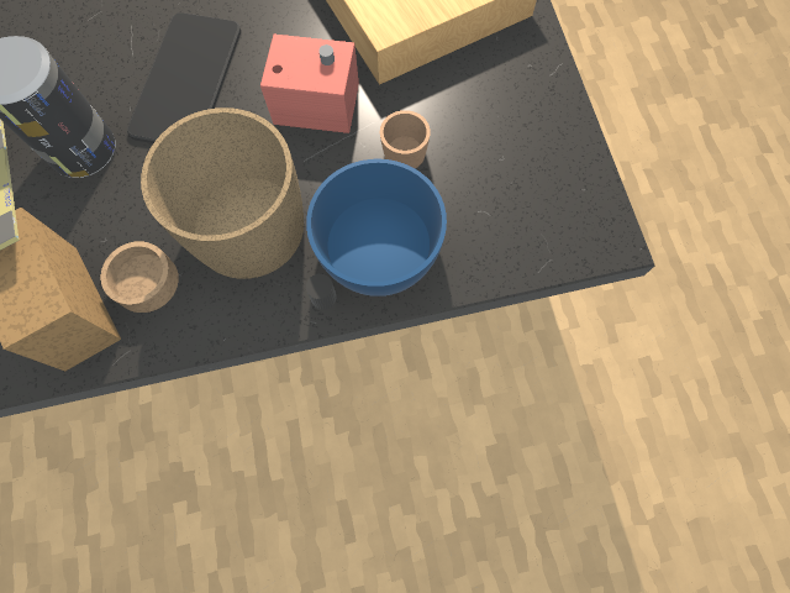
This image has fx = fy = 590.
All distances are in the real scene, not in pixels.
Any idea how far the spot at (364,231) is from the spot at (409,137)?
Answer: approx. 0.110 metres
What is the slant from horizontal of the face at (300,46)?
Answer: approx. 0 degrees
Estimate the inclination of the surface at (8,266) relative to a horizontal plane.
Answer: approx. 0 degrees
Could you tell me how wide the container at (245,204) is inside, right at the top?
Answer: approx. 0.109 metres
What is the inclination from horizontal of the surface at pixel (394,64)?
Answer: approx. 90 degrees
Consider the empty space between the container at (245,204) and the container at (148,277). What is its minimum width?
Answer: approx. 0.020 metres
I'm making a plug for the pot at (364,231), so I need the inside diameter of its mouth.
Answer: approx. 0.111 metres
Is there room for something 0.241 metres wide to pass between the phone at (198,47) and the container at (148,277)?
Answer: nope
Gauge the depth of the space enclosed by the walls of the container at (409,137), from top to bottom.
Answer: approx. 0.033 metres
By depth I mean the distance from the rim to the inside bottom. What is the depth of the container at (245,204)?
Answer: approx. 0.095 metres
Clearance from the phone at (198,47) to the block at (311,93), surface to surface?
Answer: approx. 0.060 metres
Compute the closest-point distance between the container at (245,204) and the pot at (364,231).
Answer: approx. 0.008 metres
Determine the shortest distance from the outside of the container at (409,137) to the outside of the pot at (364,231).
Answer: approx. 0.020 metres
